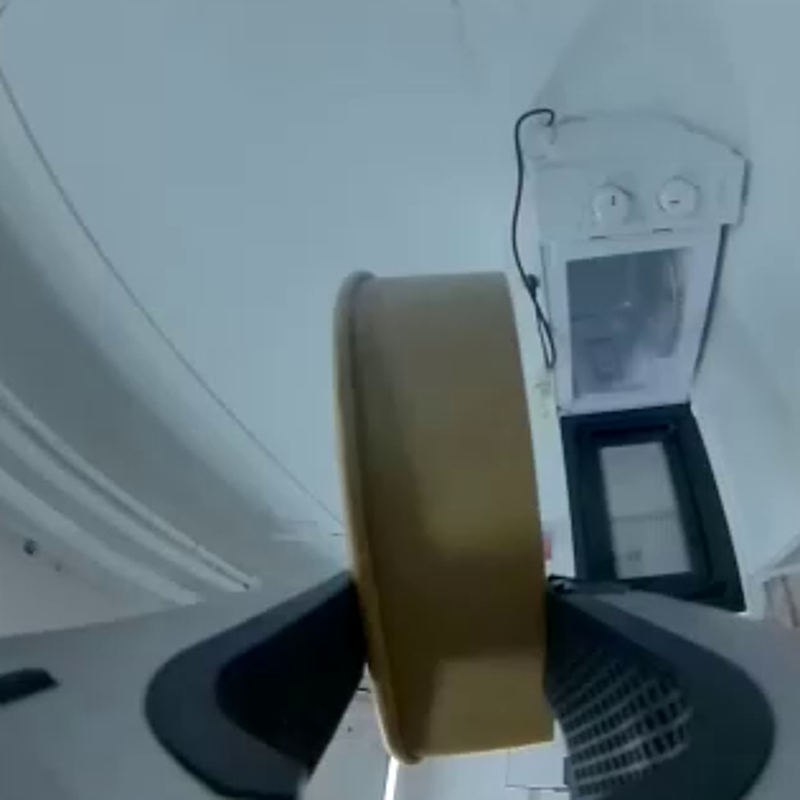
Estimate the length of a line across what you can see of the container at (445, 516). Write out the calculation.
Real size ≈ 5.1 cm
Edges: (346, 523), (536, 505)
Apparent size = √((536 − 346)² + (523 − 505)²) = 191 px
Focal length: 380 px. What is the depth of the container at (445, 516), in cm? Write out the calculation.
Depth = focal length × real size ÷ apparent size = 380 × 5.1 ÷ 191 = 10.1 cm
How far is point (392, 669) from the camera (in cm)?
9.3
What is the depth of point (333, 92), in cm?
66.4
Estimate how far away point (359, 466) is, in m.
0.099
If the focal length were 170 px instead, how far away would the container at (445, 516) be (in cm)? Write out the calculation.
Depth = focal length × real size ÷ apparent size = 170 × 5.1 ÷ 191 = 4.5 cm
